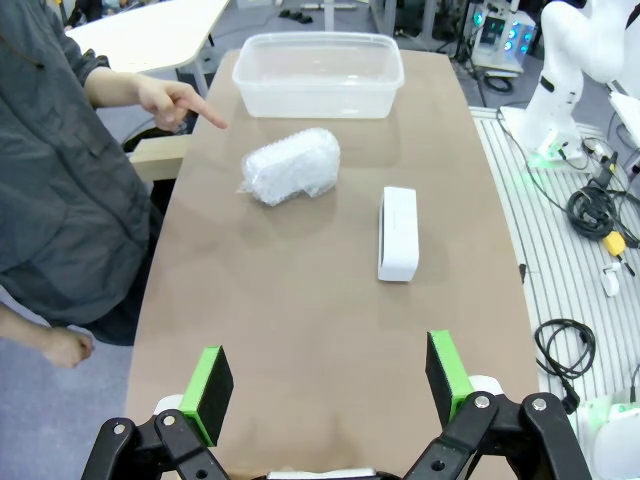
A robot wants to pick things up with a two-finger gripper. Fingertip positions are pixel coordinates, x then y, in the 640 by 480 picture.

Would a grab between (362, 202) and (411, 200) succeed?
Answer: No

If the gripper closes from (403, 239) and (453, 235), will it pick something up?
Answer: No

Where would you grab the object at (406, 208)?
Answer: [[375, 230], [419, 234]]

